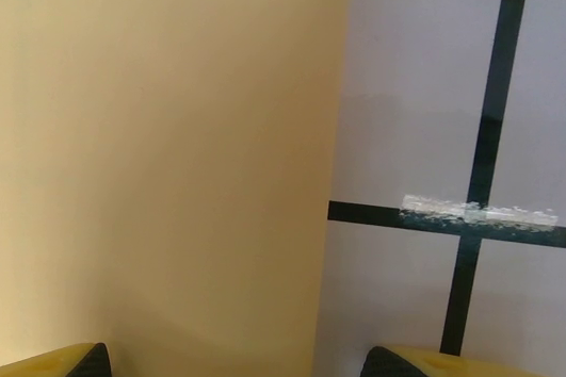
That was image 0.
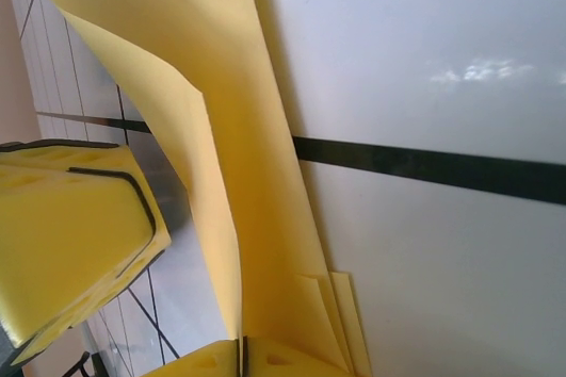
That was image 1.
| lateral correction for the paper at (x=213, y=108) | Left: 0.7cm. |
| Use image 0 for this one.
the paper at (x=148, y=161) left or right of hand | Left. |
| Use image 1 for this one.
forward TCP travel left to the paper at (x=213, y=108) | 2.3cm. |
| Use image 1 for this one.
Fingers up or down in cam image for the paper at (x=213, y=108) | Up. |
